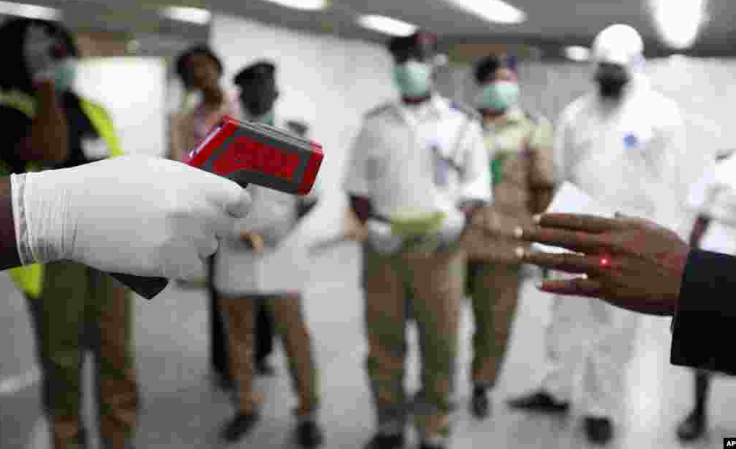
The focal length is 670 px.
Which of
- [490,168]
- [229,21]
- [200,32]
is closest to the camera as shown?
[490,168]

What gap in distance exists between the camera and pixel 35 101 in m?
1.75

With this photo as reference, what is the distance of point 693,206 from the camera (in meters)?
2.25

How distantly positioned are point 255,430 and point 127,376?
528 mm

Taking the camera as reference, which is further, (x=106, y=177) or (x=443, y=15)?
(x=443, y=15)

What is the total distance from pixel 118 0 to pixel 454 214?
252 centimetres

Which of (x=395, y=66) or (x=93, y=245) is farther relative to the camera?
(x=395, y=66)

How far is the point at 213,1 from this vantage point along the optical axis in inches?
116

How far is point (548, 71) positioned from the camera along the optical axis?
4179 mm

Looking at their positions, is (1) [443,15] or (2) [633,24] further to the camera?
(1) [443,15]

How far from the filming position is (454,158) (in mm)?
2053

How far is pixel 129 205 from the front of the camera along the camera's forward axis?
0.78 m

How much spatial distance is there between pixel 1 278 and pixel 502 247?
390 centimetres

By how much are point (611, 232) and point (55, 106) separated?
149 centimetres

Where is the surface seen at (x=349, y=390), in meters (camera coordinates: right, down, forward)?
(-0.07, 0.66, 2.67)

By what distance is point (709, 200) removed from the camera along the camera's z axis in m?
2.19

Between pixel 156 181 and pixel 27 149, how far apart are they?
113cm

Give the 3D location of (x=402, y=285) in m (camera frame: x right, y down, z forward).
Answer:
(0.11, 0.19, 2.09)

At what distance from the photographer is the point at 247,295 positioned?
85.4 inches

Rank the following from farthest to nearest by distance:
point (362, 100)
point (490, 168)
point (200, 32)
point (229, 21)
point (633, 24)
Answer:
1. point (362, 100)
2. point (200, 32)
3. point (229, 21)
4. point (490, 168)
5. point (633, 24)

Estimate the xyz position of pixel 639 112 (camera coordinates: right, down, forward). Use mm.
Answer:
(824, -340, 2047)

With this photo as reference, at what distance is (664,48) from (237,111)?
1.49m

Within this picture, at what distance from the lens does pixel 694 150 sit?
4.58 metres
